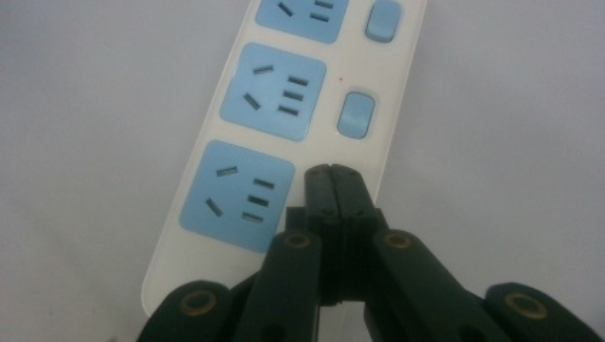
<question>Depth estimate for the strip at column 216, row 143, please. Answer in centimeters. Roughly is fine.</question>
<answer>12 cm</answer>
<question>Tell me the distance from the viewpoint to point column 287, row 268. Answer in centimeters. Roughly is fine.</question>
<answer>6 cm</answer>
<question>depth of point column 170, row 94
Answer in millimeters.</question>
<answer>151 mm</answer>
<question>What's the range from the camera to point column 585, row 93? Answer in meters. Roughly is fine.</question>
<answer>0.15 m</answer>
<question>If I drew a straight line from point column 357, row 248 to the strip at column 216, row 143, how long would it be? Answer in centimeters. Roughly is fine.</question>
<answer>7 cm</answer>
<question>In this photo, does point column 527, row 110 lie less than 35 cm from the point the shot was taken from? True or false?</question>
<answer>True</answer>
